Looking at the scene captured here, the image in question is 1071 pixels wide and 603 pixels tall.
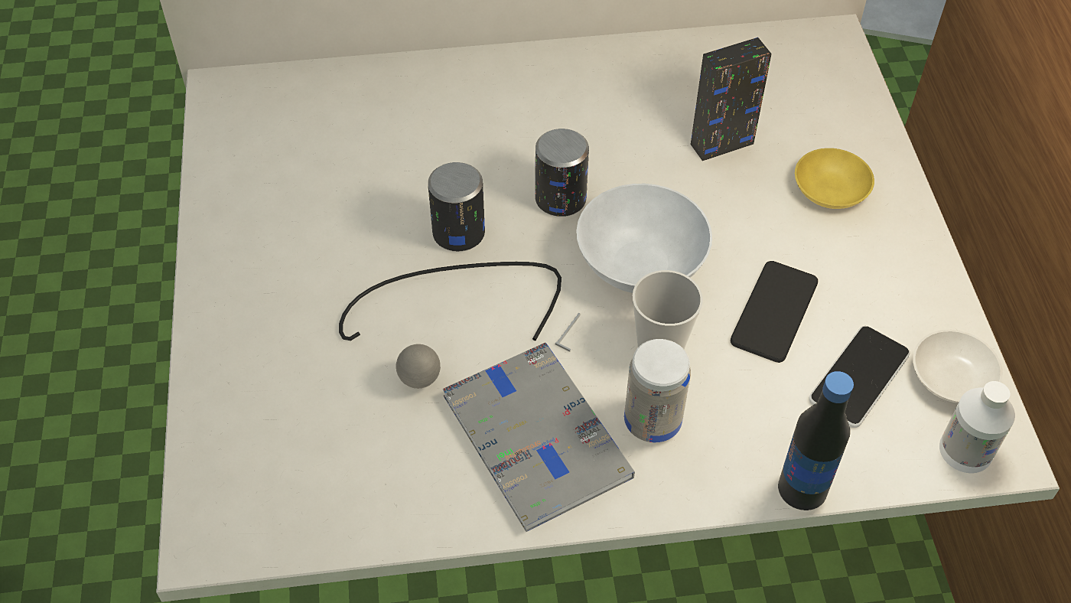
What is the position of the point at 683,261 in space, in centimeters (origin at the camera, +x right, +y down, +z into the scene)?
(20.4, -5.5, 173.9)

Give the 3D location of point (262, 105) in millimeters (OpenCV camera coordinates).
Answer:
(-419, -300, 1941)

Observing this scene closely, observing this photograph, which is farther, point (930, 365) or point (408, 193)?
point (408, 193)

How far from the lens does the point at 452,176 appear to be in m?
1.70

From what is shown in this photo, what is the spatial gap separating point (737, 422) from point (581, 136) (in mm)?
452

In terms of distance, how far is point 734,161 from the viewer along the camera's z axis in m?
1.87

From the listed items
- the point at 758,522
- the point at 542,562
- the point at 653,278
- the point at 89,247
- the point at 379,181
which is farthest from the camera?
the point at 89,247

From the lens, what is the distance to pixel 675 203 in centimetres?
175.5

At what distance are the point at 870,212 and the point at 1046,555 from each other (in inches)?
24.22

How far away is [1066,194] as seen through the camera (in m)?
1.77

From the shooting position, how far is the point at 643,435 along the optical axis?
1.56 meters

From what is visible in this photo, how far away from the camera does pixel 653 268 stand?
5.719 feet

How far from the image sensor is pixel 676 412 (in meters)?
1.53

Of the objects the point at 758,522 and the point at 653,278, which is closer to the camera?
the point at 758,522

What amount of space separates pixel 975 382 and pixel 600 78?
739 millimetres

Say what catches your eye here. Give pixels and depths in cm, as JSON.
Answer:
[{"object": "can", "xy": [561, 172], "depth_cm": 172.8}, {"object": "phone", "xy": [774, 311], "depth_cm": 169.3}]

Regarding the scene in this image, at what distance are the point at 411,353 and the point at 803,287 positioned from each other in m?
0.54

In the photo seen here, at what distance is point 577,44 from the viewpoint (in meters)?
2.03
